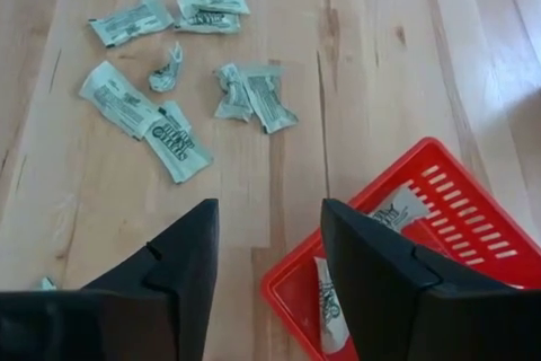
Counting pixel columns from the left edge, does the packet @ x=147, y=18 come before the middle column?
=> yes
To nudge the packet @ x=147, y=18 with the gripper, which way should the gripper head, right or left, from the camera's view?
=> left
